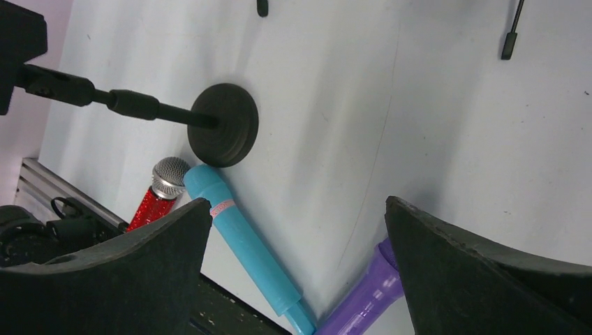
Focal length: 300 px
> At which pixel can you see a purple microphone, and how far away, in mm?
column 363, row 300, 271 mm
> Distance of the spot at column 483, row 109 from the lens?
The spot at column 483, row 109 sits about 265 mm away.
